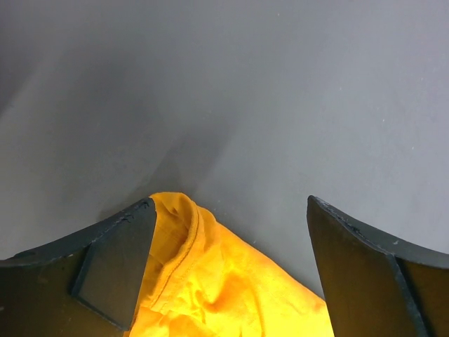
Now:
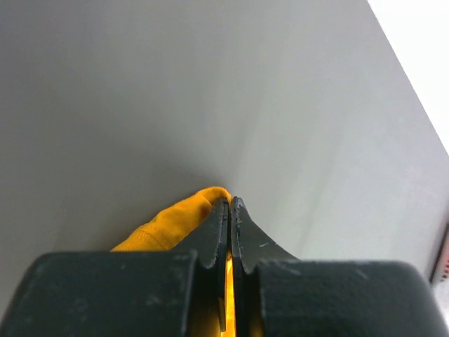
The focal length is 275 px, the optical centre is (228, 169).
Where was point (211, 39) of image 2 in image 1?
out of view
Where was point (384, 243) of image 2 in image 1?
out of view
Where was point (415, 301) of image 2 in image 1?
on the gripper
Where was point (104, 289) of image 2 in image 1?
on the gripper
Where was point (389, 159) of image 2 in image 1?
out of view
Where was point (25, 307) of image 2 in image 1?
on the gripper
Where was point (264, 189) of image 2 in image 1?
[408, 18]
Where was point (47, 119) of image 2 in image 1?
out of view
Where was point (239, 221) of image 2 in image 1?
on the gripper
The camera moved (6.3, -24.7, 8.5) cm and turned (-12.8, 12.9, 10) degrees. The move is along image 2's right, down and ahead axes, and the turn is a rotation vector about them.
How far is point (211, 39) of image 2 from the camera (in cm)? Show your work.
Same point in image 1: out of view, so can't triangulate
Depth by eye ~ 12.8 cm
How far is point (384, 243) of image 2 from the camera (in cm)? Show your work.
Same point in image 1: out of view, so can't triangulate
Depth by eye ~ 33.9 cm
